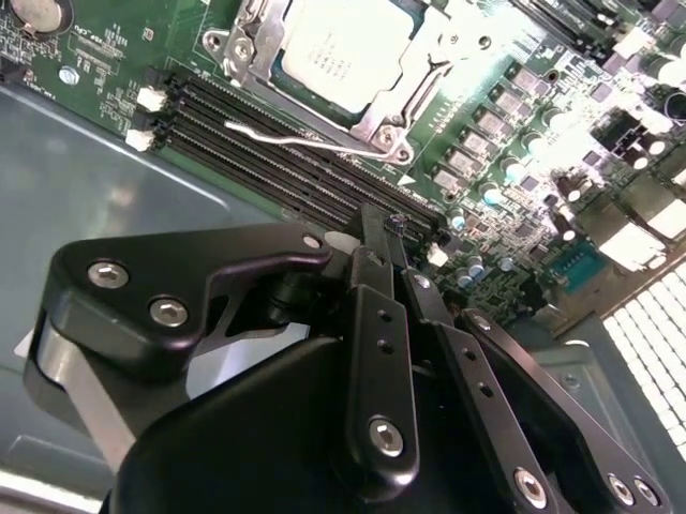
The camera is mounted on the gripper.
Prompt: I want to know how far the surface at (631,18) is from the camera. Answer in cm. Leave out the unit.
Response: 14.7

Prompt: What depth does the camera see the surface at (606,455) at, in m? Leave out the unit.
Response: 0.084

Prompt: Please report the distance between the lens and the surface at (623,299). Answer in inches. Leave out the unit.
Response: 7.5

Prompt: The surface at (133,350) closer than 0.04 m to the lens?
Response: No

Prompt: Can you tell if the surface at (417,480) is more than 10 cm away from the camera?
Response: No

